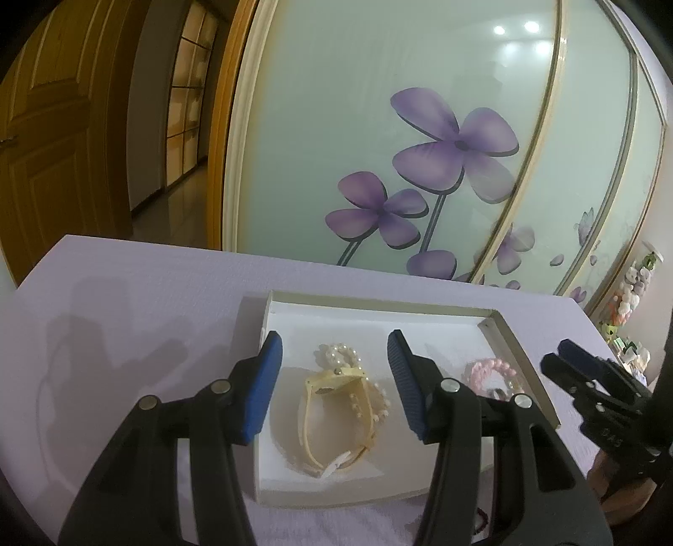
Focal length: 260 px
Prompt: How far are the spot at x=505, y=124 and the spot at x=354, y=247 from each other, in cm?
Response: 58.1 centimetres

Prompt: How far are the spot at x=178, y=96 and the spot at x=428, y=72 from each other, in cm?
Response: 241.4 centimetres

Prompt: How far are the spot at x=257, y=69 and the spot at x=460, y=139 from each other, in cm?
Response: 51.5 centimetres

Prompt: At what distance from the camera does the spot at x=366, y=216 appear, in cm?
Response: 66.5 centimetres

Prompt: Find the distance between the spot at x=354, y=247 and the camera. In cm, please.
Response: 72.0 centimetres

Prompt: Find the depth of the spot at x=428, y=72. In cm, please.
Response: 43.5 centimetres

